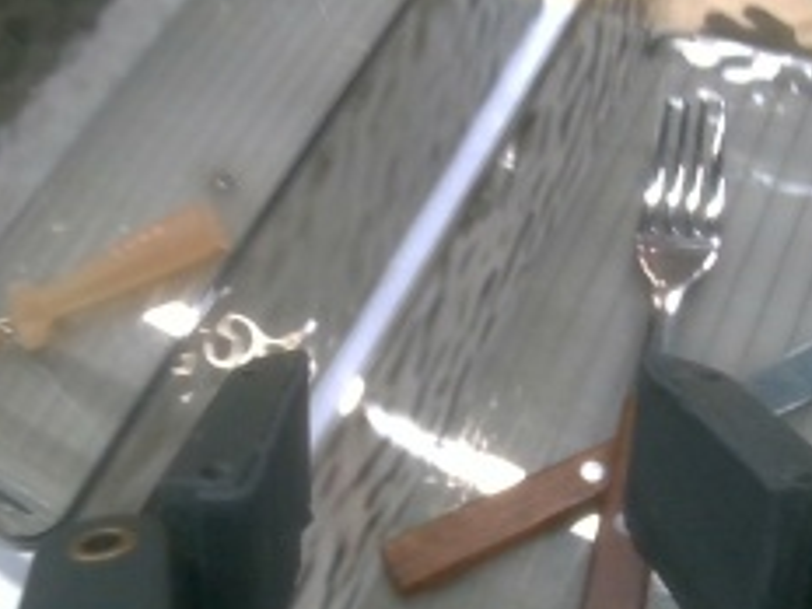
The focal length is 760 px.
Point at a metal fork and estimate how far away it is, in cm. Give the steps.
Location: (677, 232)
Edges: (642, 218), (719, 218)
Apparent size = 719 - 642 = 77 px
Real size ≈ 2.4 cm
Depth = focal length * real size / apparent size = 760 * 2.4 / 77 = 23.7 cm
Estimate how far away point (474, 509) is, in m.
0.21
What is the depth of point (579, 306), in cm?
24.1
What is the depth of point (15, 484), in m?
0.25
